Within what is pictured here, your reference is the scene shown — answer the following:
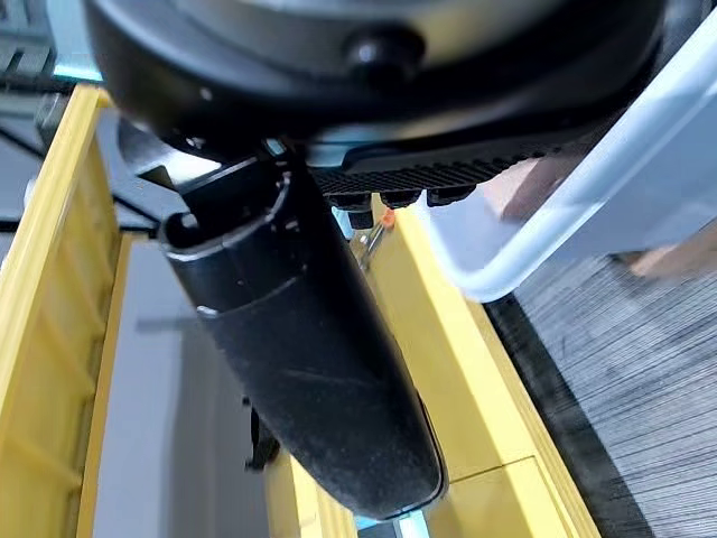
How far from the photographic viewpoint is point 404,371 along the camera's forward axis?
80 mm

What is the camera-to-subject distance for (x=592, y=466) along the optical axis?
0.674 metres

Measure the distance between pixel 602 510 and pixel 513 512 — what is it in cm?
21.3

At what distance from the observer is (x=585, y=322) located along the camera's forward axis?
2.235ft

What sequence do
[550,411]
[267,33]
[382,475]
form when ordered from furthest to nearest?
[550,411]
[382,475]
[267,33]

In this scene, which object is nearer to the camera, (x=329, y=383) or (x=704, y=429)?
(x=329, y=383)

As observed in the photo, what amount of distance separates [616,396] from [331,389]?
77.0 centimetres

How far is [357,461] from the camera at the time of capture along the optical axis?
0.262ft

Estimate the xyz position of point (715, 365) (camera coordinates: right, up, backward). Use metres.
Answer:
(0.542, -0.124, -0.506)

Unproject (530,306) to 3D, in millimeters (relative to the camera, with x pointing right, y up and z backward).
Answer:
(405, -54, -793)

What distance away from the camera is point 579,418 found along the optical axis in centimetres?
69.6

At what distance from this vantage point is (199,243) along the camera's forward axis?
0.204 ft

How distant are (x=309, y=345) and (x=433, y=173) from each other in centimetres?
4.3

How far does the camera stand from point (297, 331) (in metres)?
0.062

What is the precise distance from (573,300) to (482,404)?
0.288 metres

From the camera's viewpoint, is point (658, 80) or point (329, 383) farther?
point (658, 80)

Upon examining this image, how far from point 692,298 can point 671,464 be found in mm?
277

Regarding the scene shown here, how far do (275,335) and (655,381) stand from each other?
29.59 inches

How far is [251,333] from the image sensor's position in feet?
0.197

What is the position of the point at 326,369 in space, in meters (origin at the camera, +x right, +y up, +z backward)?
(-0.006, -0.017, -0.066)

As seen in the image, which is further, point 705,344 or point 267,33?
point 705,344

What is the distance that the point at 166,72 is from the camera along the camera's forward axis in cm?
4.5

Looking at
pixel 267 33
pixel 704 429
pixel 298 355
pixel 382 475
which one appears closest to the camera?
pixel 267 33
